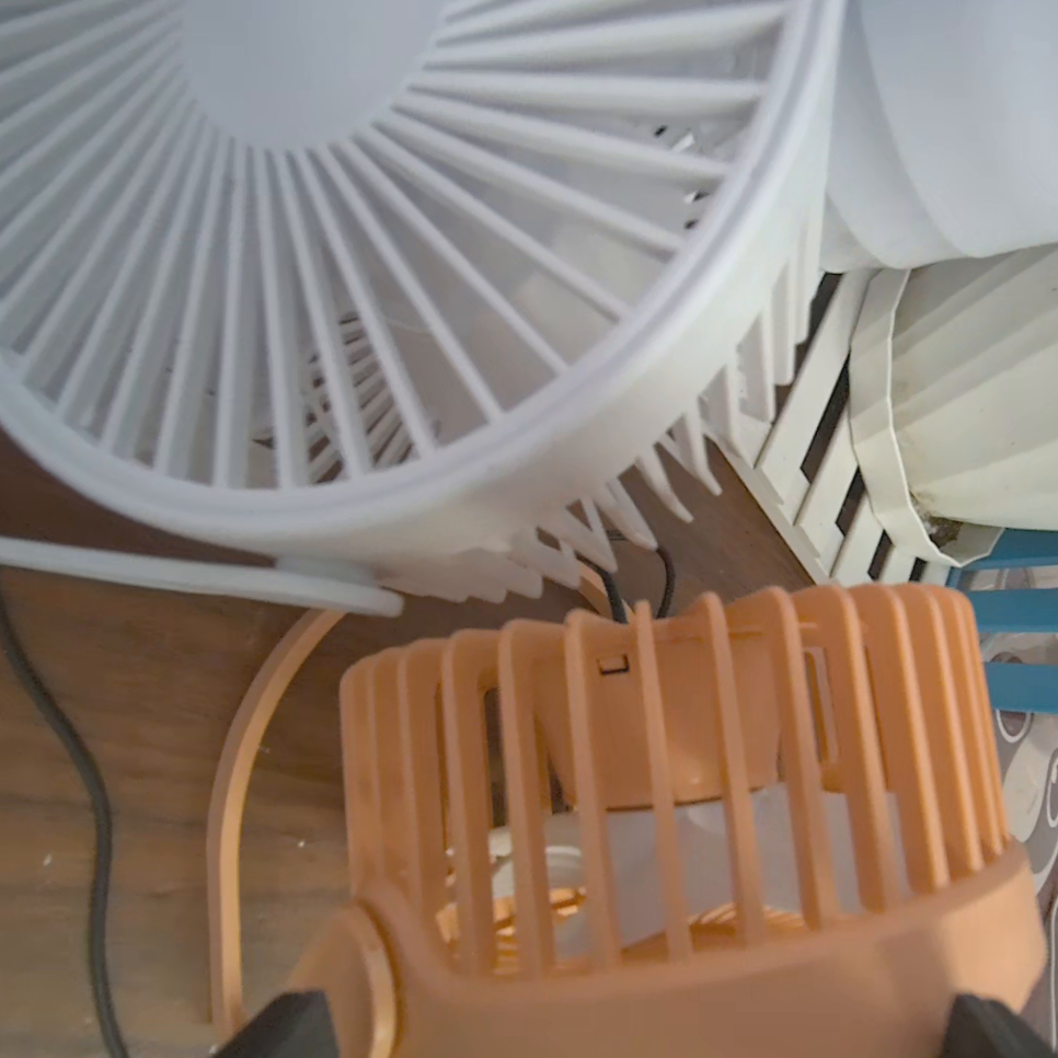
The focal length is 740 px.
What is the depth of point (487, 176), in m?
0.10
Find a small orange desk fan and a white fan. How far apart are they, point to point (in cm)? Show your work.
Small orange desk fan: at (794, 794), depth ≈ 9.6 cm
White fan: at (370, 164), depth ≈ 9.8 cm
Difference across the image ≈ 9.6 cm
Depth difference = 9.8 − 9.6 = 0.2 cm
Straight-line distance = √(difference across the image² + depth difference²) = √(9.6² + 0.2²) = 9.6 cm
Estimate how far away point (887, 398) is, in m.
0.29
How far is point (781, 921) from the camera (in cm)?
9.4
